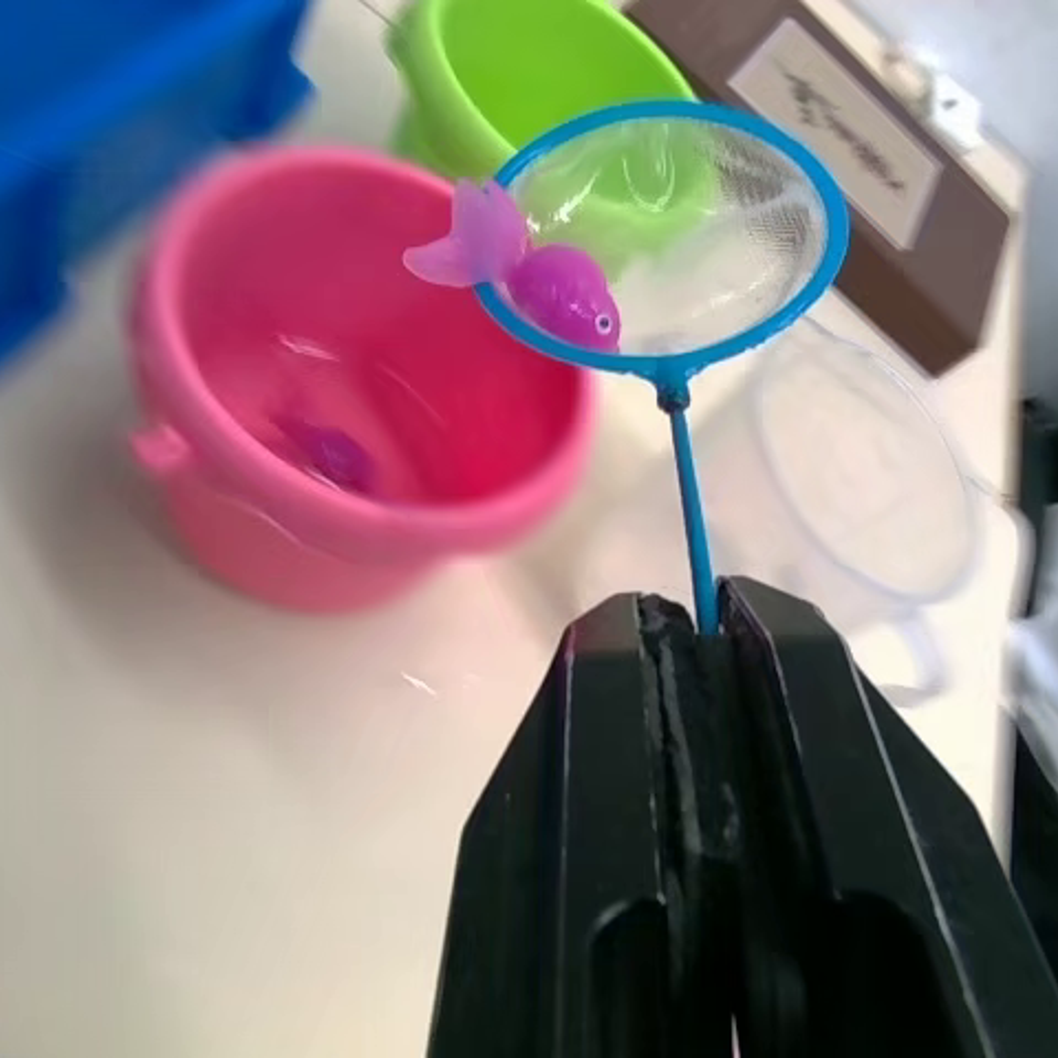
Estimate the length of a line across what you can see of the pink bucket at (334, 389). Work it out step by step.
Actual span ~ 10.5 cm
Edge pixels: (188, 190), (455, 554)
Span in the image = sqrt((455 - 188)**2 + (554 - 190)**2) = 451 px
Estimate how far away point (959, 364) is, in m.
0.521
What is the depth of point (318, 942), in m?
0.220
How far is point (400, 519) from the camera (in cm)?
19.1
